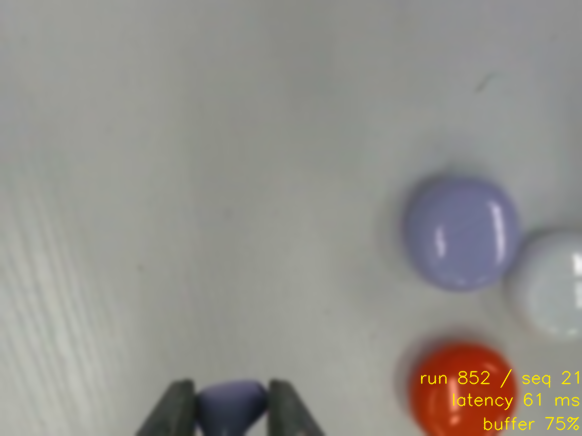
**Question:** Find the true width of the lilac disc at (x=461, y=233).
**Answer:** 5.0 centimeters

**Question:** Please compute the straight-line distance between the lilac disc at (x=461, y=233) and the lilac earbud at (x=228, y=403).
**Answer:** 17.2 centimeters

